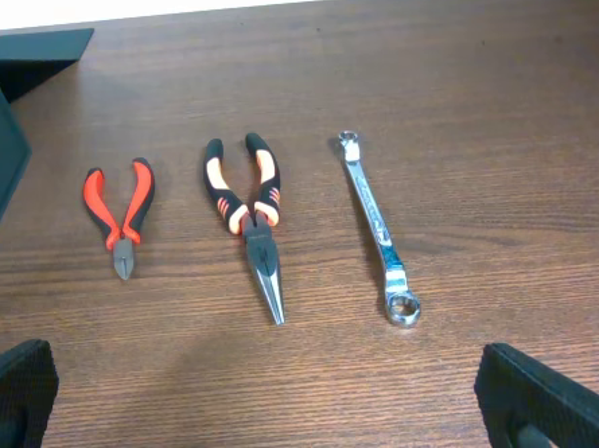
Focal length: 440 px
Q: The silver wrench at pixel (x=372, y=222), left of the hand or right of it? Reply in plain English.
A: To line up with the silver wrench at pixel (x=372, y=222), the gripper must shift right.
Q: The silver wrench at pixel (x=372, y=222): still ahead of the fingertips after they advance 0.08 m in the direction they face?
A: yes
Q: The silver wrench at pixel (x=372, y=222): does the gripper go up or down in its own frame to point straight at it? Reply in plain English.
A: To aim directly at the silver wrench at pixel (x=372, y=222), the end effector must shift, in its own frame, down.
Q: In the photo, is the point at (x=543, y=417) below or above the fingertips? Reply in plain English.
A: In the photo, the point at (x=543, y=417) is below the fingertips.
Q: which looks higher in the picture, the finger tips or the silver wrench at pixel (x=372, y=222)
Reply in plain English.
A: In the picture, the silver wrench at pixel (x=372, y=222) appears higher than the finger tips.
